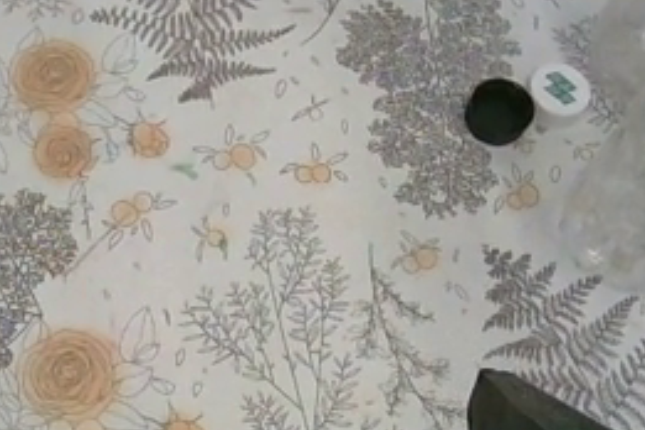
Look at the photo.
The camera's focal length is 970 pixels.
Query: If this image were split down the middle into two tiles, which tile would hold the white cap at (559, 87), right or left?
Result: Right
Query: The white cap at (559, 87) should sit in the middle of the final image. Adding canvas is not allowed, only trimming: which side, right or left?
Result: Left
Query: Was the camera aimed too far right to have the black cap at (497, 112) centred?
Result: No
